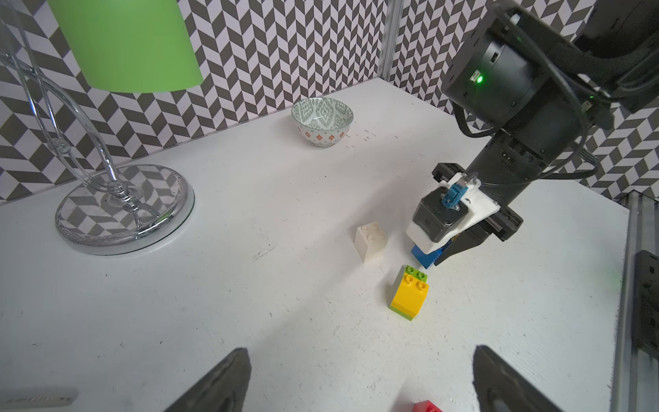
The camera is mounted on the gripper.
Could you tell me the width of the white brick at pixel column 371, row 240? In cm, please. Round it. 4
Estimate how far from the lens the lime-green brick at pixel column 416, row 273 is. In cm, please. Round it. 28
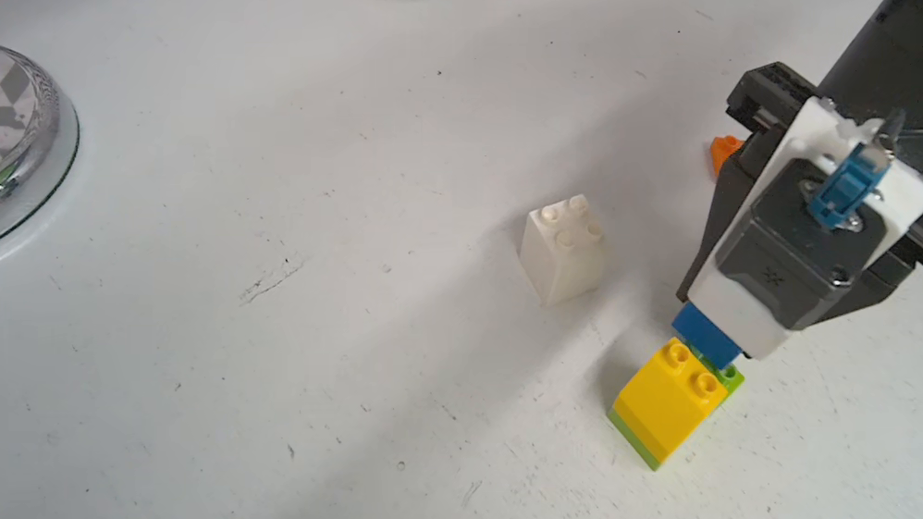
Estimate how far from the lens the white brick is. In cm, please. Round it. 29
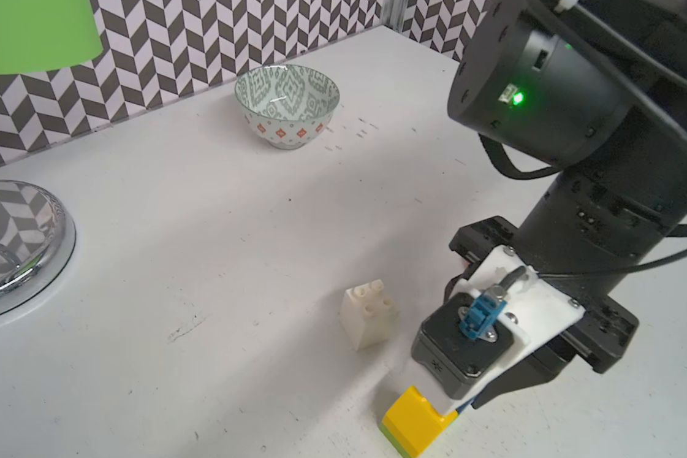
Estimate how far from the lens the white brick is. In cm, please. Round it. 30
